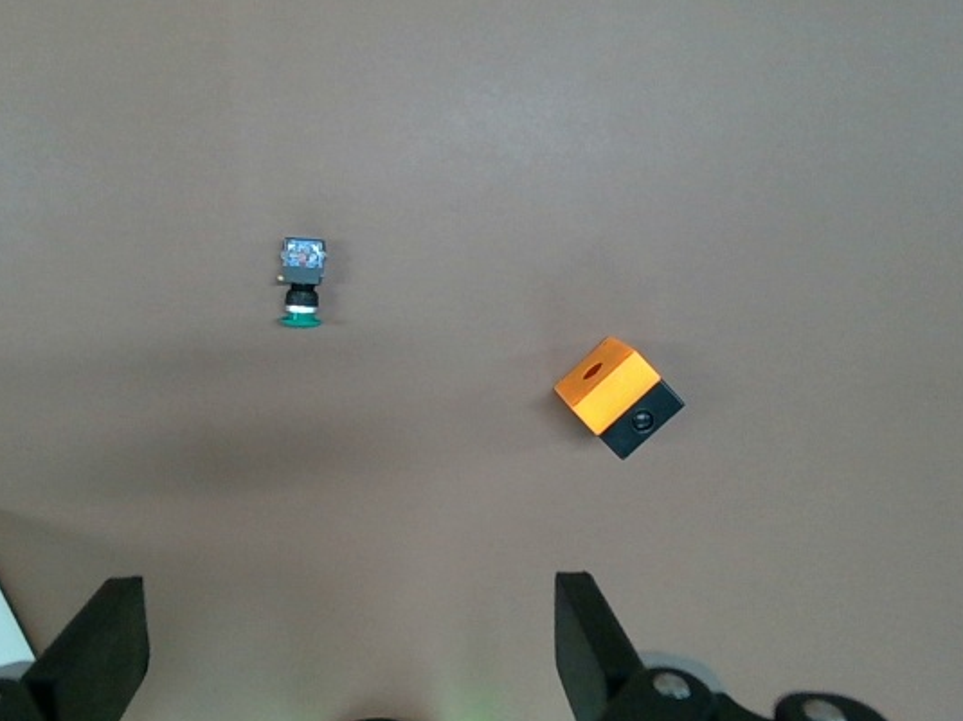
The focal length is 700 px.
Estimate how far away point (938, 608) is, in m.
0.692
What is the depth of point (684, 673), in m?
0.106
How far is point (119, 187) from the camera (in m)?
0.627
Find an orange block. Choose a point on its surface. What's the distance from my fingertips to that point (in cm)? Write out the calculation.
Where the fingertips would meet: at (351, 586), depth ≈ 16.4 cm
Orange block: at (614, 376), depth ≈ 57.8 cm
Forward = object depth - fingertip depth = 57.8 - 16.4 = 41.4 cm
Right of the fingertips ≈ 19.2 cm
Down from the fingertips ≈ -2.4 cm
Straight-line distance = √(forward² + right² + down²) = √(41.4² + 19.2² + (-2.4)²) = 45.7 cm
